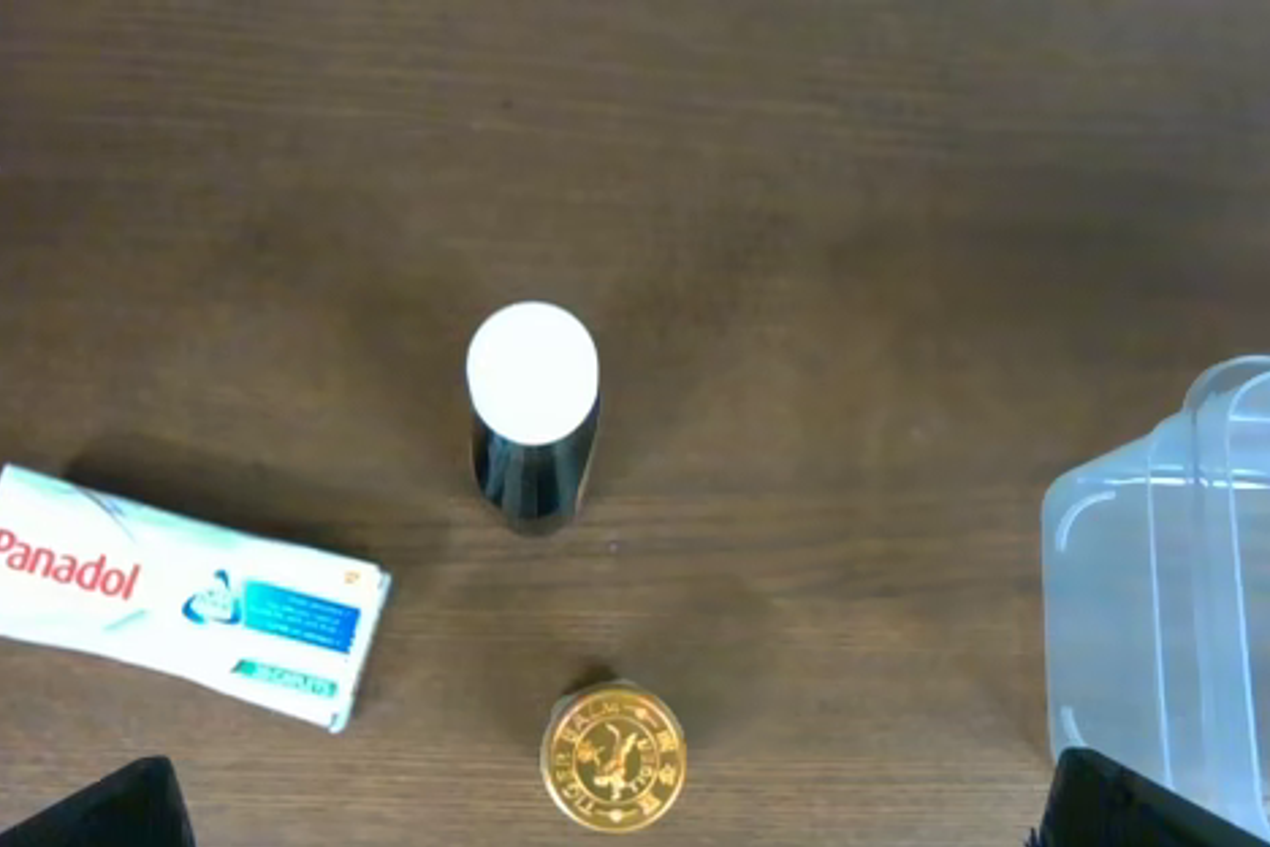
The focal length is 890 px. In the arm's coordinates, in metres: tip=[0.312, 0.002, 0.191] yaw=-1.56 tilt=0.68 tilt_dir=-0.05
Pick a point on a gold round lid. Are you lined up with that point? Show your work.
Gold round lid: pixel (611, 742)
Spot straight below the gripper: (589, 731)
Gap right in the image ~ 0.006 m
Gap up in the image ~ -0.002 m
Image right, in the arm's axes = (cos(yaw), sin(yaw)) = (cos(-1.56), sin(-1.56)) = (0.011, -1.000)
Image up, in the arm's axes = (-sin(yaw), cos(yaw)) = (1.000, 0.011)
Move = gap right * image right + gap up * image up = 0.006 * (0.011, -1.000) + (-0.002) * (1.000, 0.011) = (-0.002, -0.006) m
New position = tip + move = (0.312, 0.002) + (-0.002, -0.006) = (0.310, -0.004) m
Distance to move = sqrt((-0.002)**2 + (-0.006)**2) = 0.006 m
Lined up (within 0.02 m)? 0.006 < 0.02, so yes
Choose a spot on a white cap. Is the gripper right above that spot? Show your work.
White cap: pixel (533, 351)
Spot straight below the gripper: (589, 731)
Gap right in the image ~ -0.016 m
Gap up in the image ~ 0.086 m
Image right, in the arm's axes = (cos(yaw), sin(yaw)) = (cos(-1.56), sin(-1.56)) = (0.011, -1.000)
Image up, in the arm's axes = (-sin(yaw), cos(yaw)) = (1.000, 0.011)
Move = gap right * image right + gap up * image up = -0.016 * (0.011, -1.000) + 0.086 * (1.000, 0.011) = (0.086, 0.017) m
New position = tip + move = (0.312, 0.002) + (0.086, 0.017) = (0.398, 0.019) m
Distance to move = sqrt(0.086**2 + 0.017**2) = 0.088 m
Lined up (within 0.02 m)? 0.088 >= 0.02, so no
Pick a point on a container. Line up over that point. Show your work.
Container: pixel (1268, 538)
Spot straight below the gripper: (589, 731)
Gap right in the image ~ 0.249 m
Gap up in the image ~ 0.067 m
Image right, in the arm's axes = (cos(yaw), sin(yaw)) = (cos(-1.56), sin(-1.56)) = (0.011, -1.000)
Image up, in the arm's axes = (-sin(yaw), cos(yaw)) = (1.000, 0.011)
Move = gap right * image right + gap up * image up = 0.249 * (0.011, -1.000) + 0.067 * (1.000, 0.011) = (0.070, -0.248) m
New position = tip + move = (0.312, 0.002) + (0.070, -0.248) = (0.382, -0.246) m
Distance to move = sqrt(0.070**2 + (-0.248)**2) = 0.258 m
Lined up to begin with (within 0.02 m)? 0.258 >= 0.02, so no
